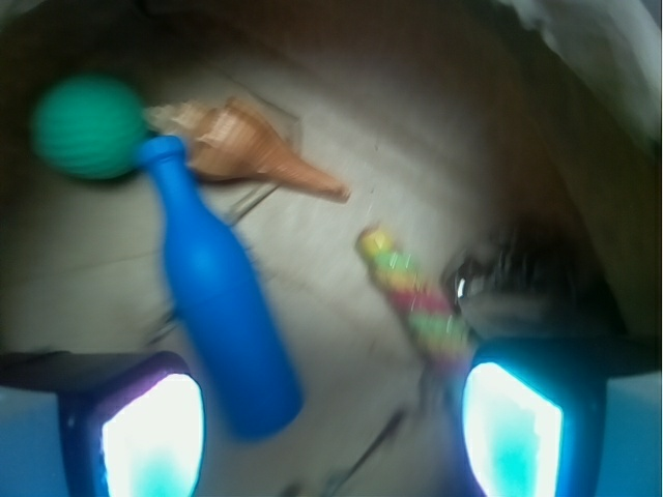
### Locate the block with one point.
Not in frame

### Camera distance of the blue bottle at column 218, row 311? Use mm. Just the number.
117

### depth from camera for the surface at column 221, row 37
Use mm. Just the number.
147

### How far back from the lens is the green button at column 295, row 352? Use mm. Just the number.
Green button not visible

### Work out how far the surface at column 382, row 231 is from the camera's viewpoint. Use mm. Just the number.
147

